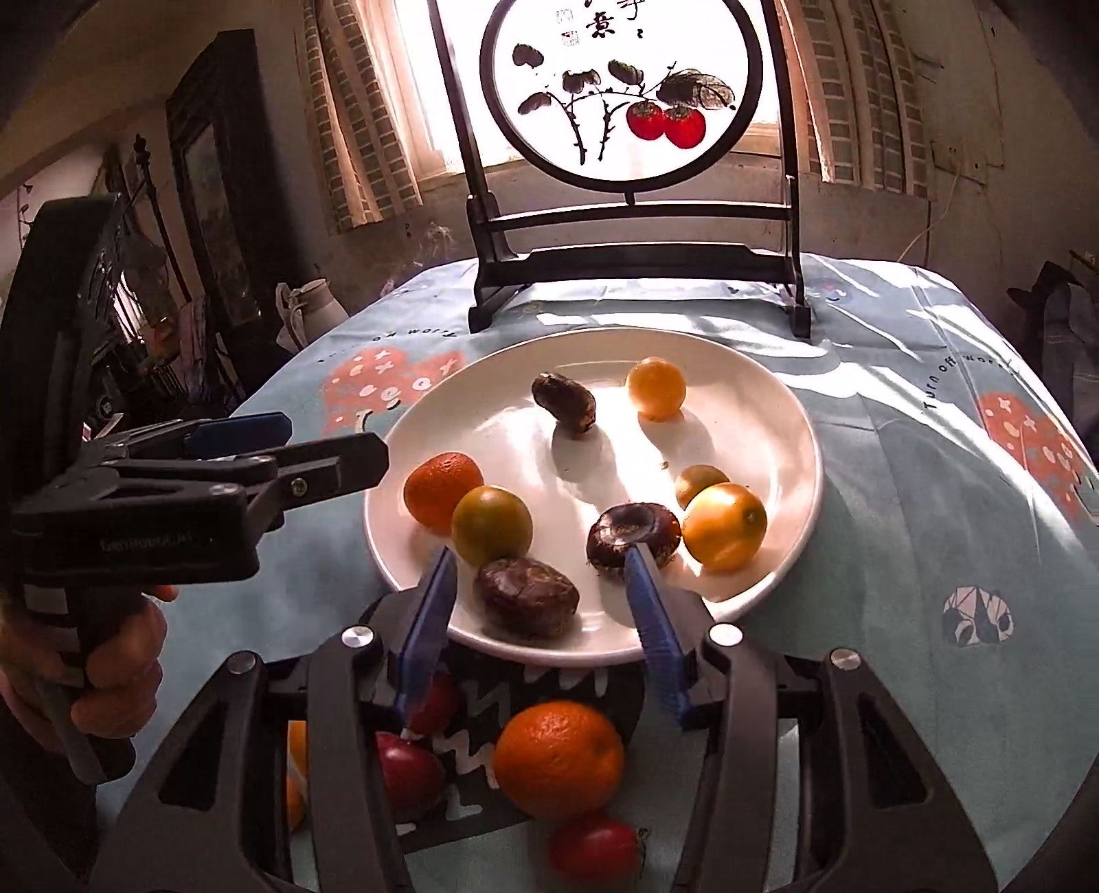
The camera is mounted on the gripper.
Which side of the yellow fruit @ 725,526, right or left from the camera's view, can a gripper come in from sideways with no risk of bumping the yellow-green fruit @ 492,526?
right
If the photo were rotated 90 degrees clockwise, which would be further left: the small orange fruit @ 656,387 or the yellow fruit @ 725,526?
the yellow fruit
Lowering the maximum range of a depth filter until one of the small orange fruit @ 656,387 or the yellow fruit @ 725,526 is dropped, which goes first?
the small orange fruit
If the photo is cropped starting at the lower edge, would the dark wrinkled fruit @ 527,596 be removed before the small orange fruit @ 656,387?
yes
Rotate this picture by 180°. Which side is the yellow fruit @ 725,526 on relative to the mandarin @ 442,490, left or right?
left
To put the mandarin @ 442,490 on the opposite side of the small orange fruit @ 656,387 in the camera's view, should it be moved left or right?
right
